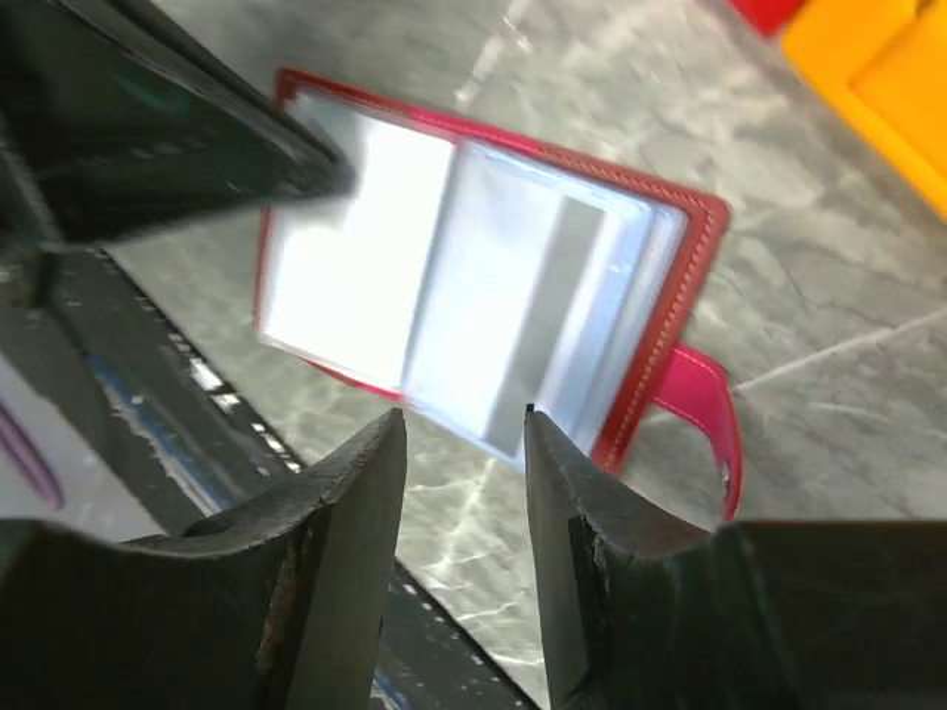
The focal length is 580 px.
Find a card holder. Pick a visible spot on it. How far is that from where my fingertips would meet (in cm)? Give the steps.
Where the fingertips would meet: pixel (463, 424), depth ≈ 14.9 cm
Card holder: pixel (530, 272), depth ≈ 18.0 cm
Ahead = object depth - fingertip depth = 18.0 - 14.9 = 3.1 cm
Right of the fingertips ≈ 2.0 cm
Down from the fingertips ≈ -4.3 cm
Distance = sqrt(ahead^2 + right^2 + down^2) = sqrt(3.1^2 + 2.0^2 + (-4.3)^2) = 5.7 cm
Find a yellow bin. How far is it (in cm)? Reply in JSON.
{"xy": [873, 55], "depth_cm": 10.3}
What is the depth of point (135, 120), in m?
0.15
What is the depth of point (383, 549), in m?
0.12
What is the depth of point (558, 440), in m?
0.12
